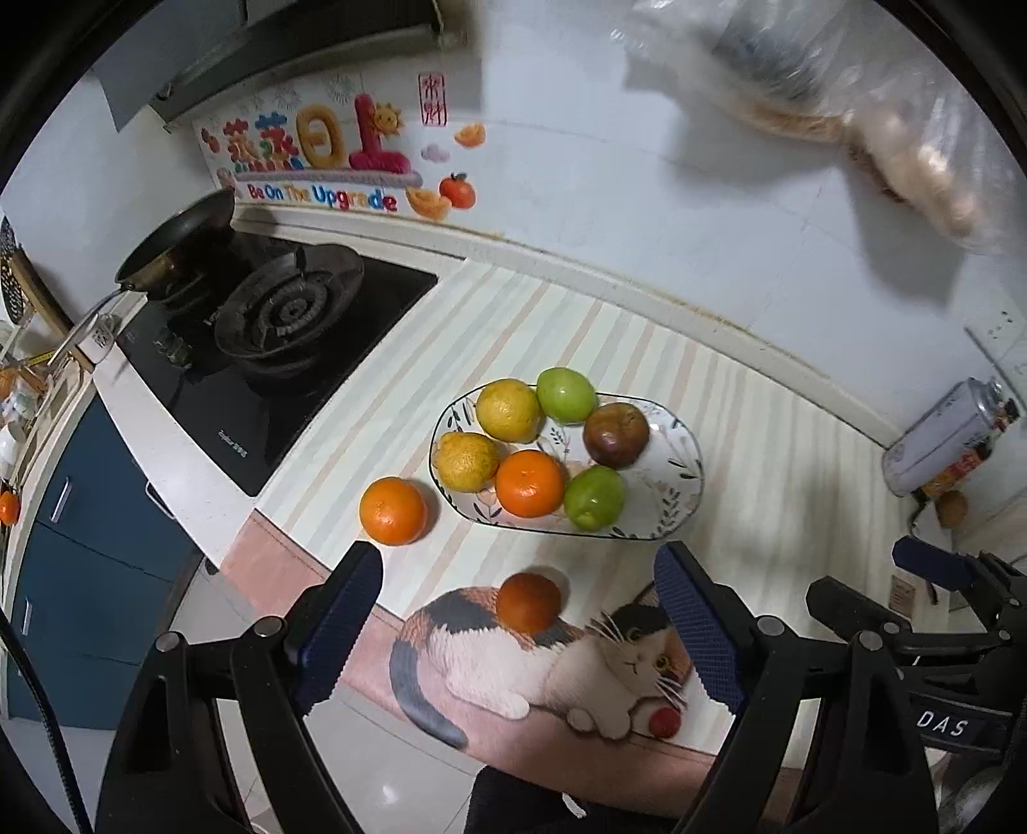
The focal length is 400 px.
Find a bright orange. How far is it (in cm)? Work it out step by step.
Pixel: (393, 510)
Endpoints: (377, 480), (408, 543)
Apparent size = √((408 - 377)² + (543 - 480)²) = 70 px
True size ≈ 6.4 cm
Distance = focal length · true size / apparent size = 400 · 6.4 / 70 = 36.6 cm
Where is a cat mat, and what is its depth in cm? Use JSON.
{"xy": [578, 668], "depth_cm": 31.1}
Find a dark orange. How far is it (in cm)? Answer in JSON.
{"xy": [530, 602], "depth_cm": 29.7}
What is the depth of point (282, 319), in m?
0.494
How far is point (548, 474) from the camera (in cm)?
34.5
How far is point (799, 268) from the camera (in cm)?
34.1
